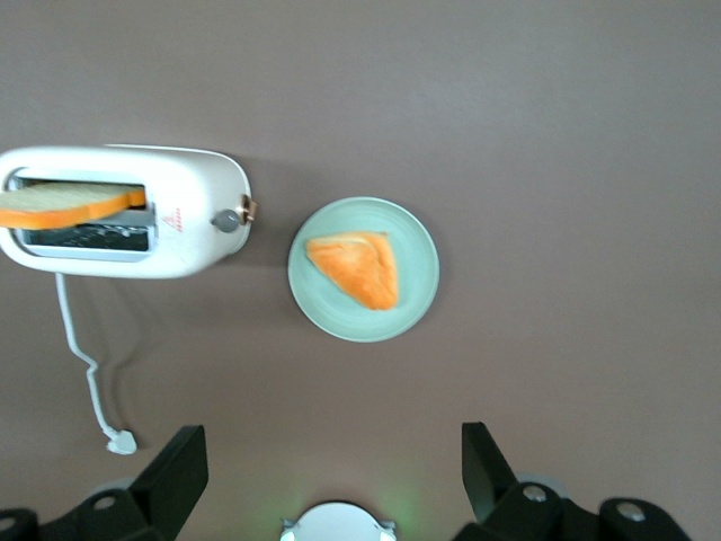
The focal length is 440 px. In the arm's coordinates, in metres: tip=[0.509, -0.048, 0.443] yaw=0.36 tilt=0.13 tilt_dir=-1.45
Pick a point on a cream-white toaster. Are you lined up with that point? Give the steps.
Cream-white toaster: pixel (126, 215)
Spot straight below the gripper: (368, 228)
Offset right in the picture ≈ -0.238 m
Offset up in the picture ≈ 0.041 m
Picture right, in the arm's axes = (cos(yaw), sin(yaw)) = (cos(0.36), sin(0.36)) = (0.936, 0.352)
Picture up, in the arm's axes = (-sin(yaw), cos(yaw)) = (-0.352, 0.936)
Move = offset right × picture right + offset up × picture up = -0.238 × (0.936, 0.352) + 0.041 × (-0.352, 0.936) = (-0.237, -0.045) m
New position = tip + move = (0.509, -0.048) + (-0.237, -0.045) = (0.272, -0.093) m
Length of the move = √((-0.237)² + (-0.045)²) = 0.241 m
Lined up (within 0.02 m)? 0.241 ≥ 0.02, so no
